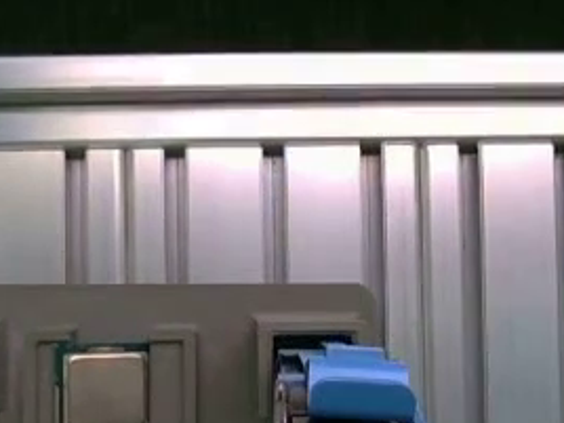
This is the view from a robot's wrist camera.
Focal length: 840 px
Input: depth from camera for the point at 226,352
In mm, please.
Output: Somewhere near 319 millimetres.
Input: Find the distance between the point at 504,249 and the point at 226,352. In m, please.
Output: They're about 0.119 metres apart.
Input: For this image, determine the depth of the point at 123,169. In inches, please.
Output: It's roughly 13.2 inches from the lens.
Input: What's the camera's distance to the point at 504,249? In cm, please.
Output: Its depth is about 33.6 centimetres.
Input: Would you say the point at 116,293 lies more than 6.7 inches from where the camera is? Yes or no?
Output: yes
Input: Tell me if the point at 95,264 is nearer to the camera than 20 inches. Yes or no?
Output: yes
